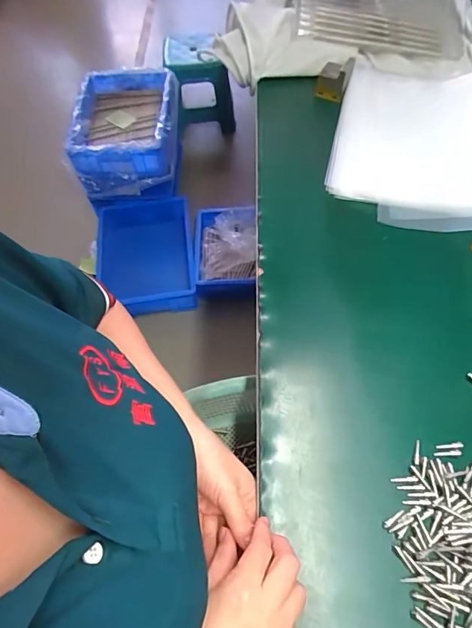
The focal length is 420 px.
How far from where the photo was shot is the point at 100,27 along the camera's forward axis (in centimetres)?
173.9

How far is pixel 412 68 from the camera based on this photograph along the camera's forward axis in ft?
2.127

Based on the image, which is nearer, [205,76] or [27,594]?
[27,594]

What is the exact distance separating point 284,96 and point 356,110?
113 millimetres

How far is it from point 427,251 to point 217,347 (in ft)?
2.687

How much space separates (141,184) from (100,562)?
1.150 m

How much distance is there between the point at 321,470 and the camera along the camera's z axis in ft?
1.322

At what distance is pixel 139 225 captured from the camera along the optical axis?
4.369ft

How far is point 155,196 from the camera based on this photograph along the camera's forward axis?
128.0 centimetres

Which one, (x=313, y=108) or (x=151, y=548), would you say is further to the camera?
(x=313, y=108)

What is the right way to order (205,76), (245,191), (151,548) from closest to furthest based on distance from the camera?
(151,548) → (205,76) → (245,191)

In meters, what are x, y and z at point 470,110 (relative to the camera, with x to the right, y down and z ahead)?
(0.334, -0.291, 0.598)

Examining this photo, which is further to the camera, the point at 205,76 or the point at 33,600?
the point at 205,76

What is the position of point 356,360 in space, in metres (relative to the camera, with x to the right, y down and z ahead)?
(0.136, 0.053, 0.469)

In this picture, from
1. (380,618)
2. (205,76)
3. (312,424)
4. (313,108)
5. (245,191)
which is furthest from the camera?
(245,191)

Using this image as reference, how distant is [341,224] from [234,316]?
705 millimetres

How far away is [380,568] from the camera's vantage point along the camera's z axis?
36.0cm

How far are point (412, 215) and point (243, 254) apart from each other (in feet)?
2.380

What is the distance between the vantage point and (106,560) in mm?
225

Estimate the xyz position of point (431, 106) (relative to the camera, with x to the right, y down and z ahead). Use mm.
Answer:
(288, -306, 617)

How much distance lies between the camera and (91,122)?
47.79 inches

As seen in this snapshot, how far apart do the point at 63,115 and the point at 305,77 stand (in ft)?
5.307

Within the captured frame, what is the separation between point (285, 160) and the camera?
68.3 cm
